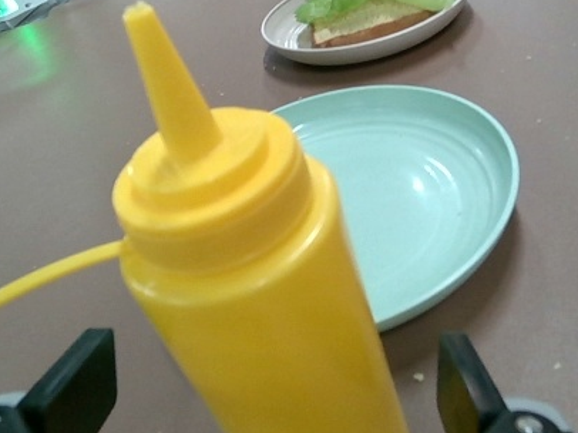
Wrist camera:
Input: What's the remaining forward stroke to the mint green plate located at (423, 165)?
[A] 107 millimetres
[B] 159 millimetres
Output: B
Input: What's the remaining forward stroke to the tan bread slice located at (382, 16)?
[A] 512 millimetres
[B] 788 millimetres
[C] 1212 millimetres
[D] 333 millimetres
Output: D
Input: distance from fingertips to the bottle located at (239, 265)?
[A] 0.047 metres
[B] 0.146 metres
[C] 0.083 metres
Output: C
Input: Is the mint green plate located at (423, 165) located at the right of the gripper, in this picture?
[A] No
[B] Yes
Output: B
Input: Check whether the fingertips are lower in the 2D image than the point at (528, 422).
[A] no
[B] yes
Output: A
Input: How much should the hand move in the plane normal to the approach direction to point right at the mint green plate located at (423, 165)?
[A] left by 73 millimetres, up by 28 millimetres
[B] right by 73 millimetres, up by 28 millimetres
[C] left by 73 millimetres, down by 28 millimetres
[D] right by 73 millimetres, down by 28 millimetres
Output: B
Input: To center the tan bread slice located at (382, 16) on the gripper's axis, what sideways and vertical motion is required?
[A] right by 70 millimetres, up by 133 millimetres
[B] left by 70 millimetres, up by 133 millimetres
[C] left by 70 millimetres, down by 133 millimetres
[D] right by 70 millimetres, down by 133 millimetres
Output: A
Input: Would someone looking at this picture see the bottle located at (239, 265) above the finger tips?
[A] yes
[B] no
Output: A
